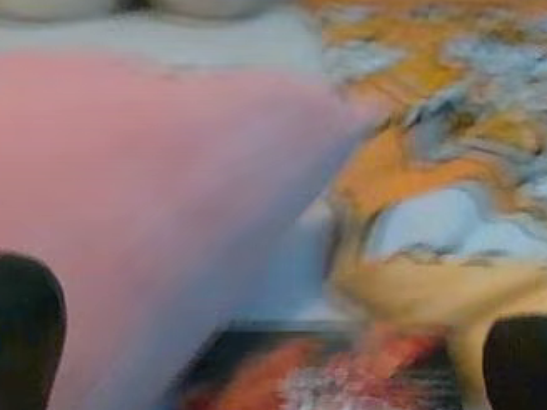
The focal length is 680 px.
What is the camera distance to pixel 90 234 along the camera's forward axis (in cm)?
25.9

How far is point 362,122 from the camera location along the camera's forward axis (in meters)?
0.44

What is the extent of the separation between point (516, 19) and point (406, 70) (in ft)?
1.24

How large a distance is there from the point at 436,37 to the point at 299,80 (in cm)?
63.3

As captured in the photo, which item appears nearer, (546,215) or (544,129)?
(546,215)

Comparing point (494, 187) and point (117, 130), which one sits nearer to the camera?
point (117, 130)

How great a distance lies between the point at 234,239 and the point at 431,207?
0.23 metres

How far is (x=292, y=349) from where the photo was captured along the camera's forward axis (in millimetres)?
360

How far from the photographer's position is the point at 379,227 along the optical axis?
48.1cm

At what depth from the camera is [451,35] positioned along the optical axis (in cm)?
100.9

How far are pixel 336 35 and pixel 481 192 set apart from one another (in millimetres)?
538

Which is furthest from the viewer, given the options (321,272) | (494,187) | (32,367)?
(494,187)

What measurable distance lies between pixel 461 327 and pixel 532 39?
2.504 ft

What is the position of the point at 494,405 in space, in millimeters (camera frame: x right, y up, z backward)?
(34, -31, -103)

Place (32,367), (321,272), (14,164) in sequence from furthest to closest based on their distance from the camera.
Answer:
(321,272) > (14,164) > (32,367)

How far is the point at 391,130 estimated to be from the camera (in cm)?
62.7

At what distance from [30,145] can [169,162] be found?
6.2 cm

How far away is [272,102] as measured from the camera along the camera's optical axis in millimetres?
388

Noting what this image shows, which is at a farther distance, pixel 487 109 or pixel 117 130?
pixel 487 109

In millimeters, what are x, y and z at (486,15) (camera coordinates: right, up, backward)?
(341, 303, -1153)

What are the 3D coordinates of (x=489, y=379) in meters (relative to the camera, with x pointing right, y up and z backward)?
(0.033, -0.027, -0.104)

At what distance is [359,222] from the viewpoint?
1.596ft

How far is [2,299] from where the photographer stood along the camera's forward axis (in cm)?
8.3
